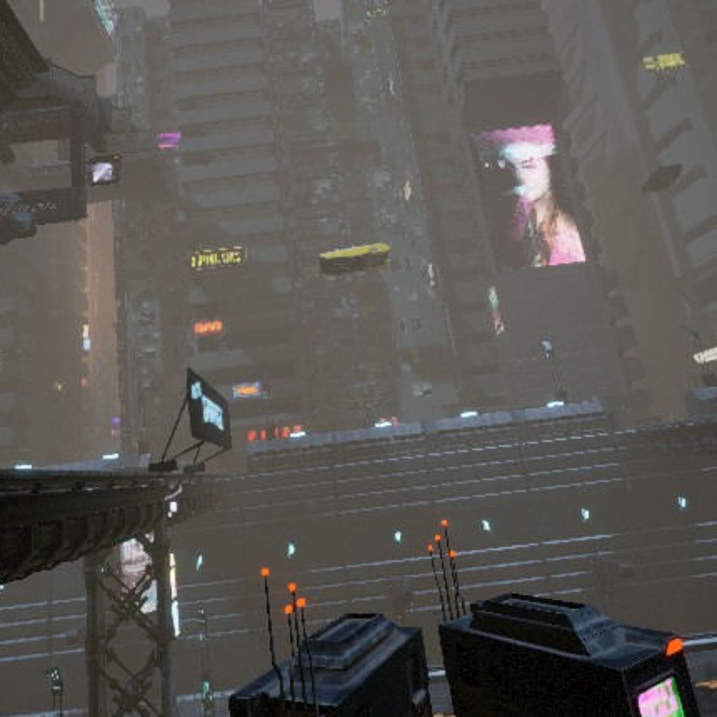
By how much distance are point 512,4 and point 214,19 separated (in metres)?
29.3

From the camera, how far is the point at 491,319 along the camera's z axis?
51.9 meters

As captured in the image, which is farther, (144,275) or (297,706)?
(144,275)

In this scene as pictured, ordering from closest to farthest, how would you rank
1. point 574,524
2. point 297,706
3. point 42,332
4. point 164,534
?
1. point 297,706
2. point 164,534
3. point 574,524
4. point 42,332

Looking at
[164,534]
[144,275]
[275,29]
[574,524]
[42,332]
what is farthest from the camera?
[275,29]

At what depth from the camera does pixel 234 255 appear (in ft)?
152

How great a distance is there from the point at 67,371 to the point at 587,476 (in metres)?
50.8

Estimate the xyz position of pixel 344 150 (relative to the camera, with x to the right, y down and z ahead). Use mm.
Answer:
(-1699, -21315, 54359)

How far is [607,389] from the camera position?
48.5 m

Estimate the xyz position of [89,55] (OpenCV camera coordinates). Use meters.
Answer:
(-34.20, -38.37, 63.20)

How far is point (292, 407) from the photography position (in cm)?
4446

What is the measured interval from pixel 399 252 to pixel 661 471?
27357 millimetres

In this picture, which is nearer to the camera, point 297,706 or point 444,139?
point 297,706

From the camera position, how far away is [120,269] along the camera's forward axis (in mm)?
48305

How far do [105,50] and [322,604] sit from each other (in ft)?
229

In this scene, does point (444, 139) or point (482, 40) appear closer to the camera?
point (482, 40)

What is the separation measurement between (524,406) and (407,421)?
32.4ft

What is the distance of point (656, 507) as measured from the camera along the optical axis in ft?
117

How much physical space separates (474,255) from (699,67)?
3809 cm

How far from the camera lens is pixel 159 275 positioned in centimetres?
4749

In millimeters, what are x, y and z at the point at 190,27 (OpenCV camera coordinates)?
(-17071, -33503, 51577)

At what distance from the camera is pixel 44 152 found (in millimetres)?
55267

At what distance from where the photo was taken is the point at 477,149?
7089cm
